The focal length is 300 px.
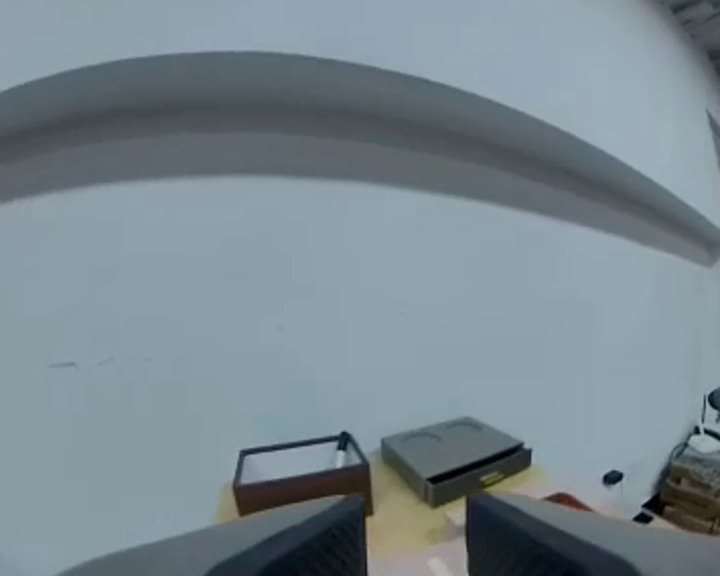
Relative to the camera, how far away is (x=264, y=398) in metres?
0.577

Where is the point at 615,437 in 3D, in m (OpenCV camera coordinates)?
(0.947, 0.531, 0.805)

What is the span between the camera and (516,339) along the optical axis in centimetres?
71.3

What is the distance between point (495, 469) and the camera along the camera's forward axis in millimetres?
451

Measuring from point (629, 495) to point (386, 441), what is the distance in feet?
4.247

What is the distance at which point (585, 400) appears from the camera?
2.514ft

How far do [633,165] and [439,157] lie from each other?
60.2 cm

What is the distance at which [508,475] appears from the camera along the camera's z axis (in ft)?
1.495

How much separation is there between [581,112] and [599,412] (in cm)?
93.6

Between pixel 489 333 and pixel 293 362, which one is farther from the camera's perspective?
pixel 489 333

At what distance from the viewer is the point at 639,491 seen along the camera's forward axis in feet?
2.788

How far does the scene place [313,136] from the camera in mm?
635

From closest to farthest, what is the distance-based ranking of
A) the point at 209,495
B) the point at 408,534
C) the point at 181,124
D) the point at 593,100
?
the point at 408,534 < the point at 209,495 < the point at 181,124 < the point at 593,100

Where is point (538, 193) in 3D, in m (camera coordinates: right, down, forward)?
(0.481, -0.281, 0.761)

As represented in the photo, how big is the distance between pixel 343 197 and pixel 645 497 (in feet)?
6.094

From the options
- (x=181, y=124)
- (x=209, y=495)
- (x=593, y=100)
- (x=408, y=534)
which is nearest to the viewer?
(x=408, y=534)

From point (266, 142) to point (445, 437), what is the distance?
71.1 centimetres

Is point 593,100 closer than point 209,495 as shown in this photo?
No

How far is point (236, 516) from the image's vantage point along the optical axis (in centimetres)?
41.4

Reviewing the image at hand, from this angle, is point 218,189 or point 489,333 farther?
point 489,333

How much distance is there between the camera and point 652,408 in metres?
0.873

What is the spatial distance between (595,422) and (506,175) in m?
0.857

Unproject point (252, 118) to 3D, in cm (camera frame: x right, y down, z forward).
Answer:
(-22.5, -35.0, 61.0)
